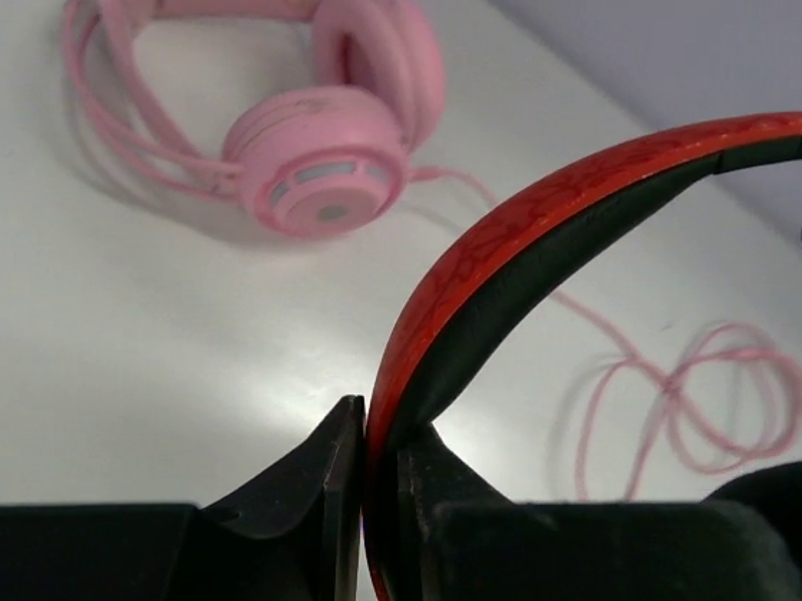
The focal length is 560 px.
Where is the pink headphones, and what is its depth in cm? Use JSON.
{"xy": [317, 162], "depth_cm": 29.0}
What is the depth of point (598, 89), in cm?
53.5
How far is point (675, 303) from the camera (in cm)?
51.8
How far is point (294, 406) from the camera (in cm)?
34.6
